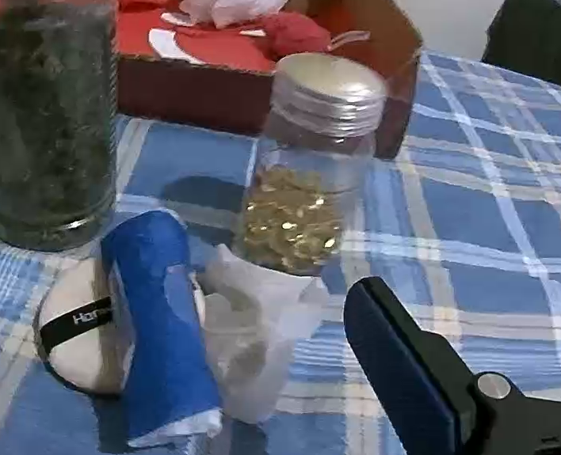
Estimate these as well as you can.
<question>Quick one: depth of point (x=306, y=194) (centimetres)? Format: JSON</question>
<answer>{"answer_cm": 17.7}</answer>
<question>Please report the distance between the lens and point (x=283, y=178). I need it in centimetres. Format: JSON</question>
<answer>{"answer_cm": 17.6}</answer>
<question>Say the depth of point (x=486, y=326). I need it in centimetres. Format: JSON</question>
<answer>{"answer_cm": 19.3}</answer>
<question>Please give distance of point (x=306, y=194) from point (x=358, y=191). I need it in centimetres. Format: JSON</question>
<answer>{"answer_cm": 2.6}</answer>
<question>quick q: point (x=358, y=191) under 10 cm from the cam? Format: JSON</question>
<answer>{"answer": false}</answer>
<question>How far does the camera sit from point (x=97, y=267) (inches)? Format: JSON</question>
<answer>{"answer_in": 6.4}</answer>
